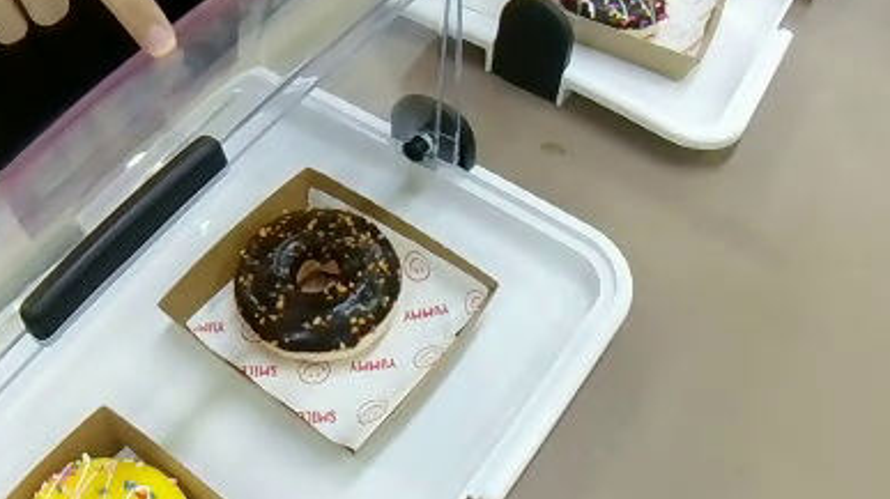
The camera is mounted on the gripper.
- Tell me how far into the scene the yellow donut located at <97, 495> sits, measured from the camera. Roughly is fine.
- About 16in.
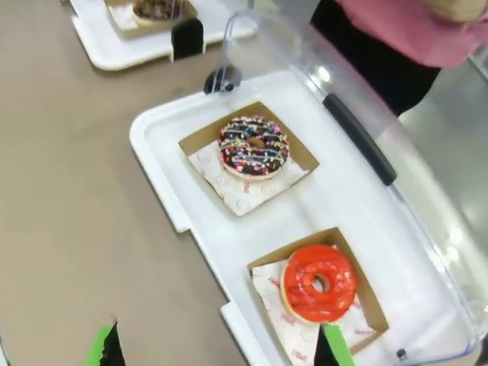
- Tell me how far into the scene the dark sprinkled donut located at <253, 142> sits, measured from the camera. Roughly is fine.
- About 18in.
